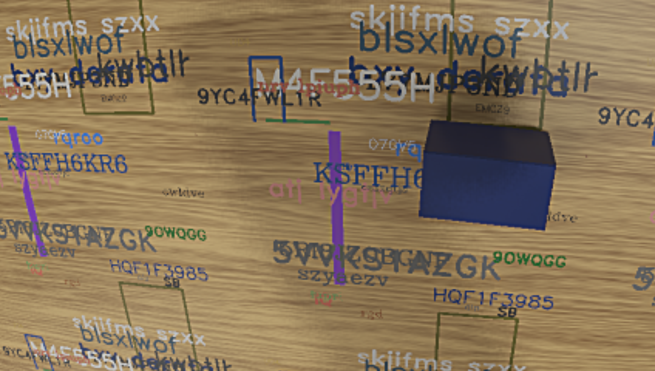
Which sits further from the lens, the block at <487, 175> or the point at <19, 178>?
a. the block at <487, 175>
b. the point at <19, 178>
b
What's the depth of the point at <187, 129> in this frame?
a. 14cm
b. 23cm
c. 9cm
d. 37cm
d
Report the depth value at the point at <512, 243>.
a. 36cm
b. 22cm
a
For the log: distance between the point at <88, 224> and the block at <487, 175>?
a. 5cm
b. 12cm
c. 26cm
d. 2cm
c
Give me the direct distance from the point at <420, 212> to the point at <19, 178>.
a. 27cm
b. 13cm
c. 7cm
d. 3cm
a
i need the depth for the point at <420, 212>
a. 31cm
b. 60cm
a
